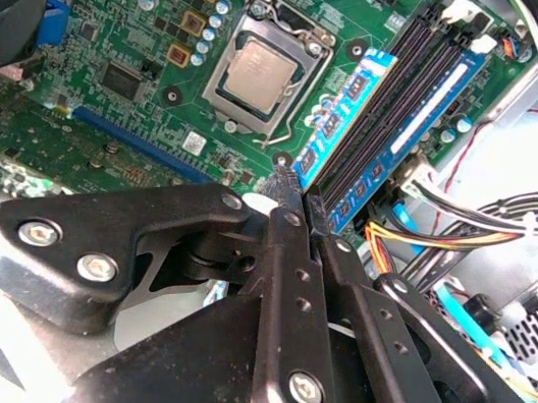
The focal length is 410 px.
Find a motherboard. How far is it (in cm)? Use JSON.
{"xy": [137, 115], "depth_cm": 24.0}
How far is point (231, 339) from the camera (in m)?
0.080
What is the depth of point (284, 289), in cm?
9.0
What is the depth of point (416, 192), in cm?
22.7
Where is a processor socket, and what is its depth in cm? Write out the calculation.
Pixel: (258, 67)
Edges: (227, 45), (307, 93)
Apparent size = √((307 − 227)² + (93 − 45)²) = 93 px
Actual size ≈ 5.0 cm
Depth = focal length × actual size / apparent size = 410 × 5.0 / 93 = 22.0 cm
